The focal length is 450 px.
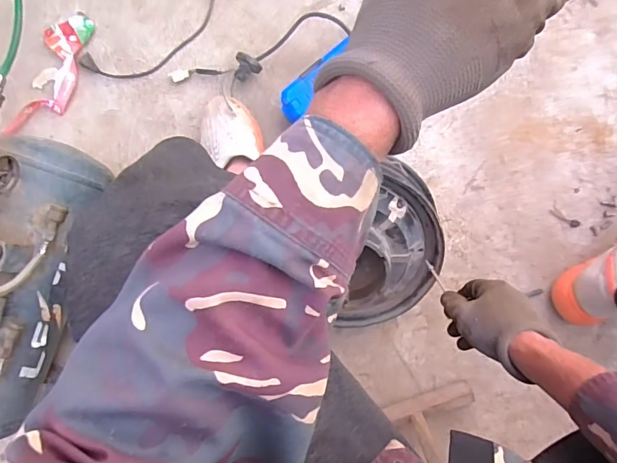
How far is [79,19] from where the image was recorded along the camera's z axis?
856 millimetres

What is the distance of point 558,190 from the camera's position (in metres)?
0.730

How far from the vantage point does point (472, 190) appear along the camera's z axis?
0.744m

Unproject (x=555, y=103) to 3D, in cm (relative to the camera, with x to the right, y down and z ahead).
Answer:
(40.8, -21.0, 75.3)

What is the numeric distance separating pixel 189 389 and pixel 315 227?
0.318 feet

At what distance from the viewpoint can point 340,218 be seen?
220 mm

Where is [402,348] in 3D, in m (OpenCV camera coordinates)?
(0.154, 0.195, 0.739)

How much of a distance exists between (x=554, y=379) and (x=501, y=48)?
0.316 meters

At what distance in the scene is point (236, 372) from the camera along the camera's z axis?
0.705ft

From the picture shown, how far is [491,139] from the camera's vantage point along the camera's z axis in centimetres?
75.3

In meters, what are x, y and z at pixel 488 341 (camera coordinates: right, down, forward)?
(0.184, 0.113, 0.458)

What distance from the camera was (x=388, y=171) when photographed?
55.9cm

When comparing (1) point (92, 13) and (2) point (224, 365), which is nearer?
(2) point (224, 365)

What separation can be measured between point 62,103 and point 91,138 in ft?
0.289

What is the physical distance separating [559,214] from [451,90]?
62.1cm

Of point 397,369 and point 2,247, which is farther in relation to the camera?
point 397,369

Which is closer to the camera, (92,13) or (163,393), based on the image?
(163,393)

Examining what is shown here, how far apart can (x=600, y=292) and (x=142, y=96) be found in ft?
2.681

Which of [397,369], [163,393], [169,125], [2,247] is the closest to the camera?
[163,393]

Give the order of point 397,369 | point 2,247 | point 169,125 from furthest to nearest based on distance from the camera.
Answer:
point 169,125, point 397,369, point 2,247

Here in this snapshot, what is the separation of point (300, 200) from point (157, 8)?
0.811 m

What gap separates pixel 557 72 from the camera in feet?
2.472

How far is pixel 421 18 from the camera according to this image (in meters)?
0.201
